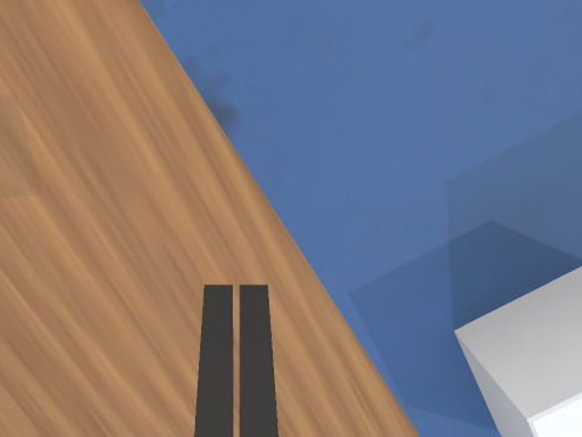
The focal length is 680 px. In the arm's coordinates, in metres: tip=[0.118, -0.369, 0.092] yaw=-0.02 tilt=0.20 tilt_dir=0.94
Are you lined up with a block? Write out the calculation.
Block: pixel (554, 358)
Where the gripper would land: (210, 220)
Error right in the picture ≈ 0.073 m
Error up in the picture ≈ -0.026 m
Picture right, in the arm's axes = (cos(yaw), sin(yaw)) = (cos(-0.02), sin(-0.02)) = (1.000, -0.020)
Picture up, in the arm's axes = (-sin(yaw), cos(yaw)) = (0.020, 1.000)
Move = error right × picture right + error up × picture up = 0.073 × (1.000, -0.020) + (-0.026) × (0.020, 1.000) = (0.072, -0.027) m
Target = tip + move = (0.118, -0.369) + (0.072, -0.027) = (0.190, -0.396) m
Distance to move = √(0.072² + (-0.027)²) = 0.077 m
Lined up (within 0.02 m)? 0.077 ≥ 0.02, so no
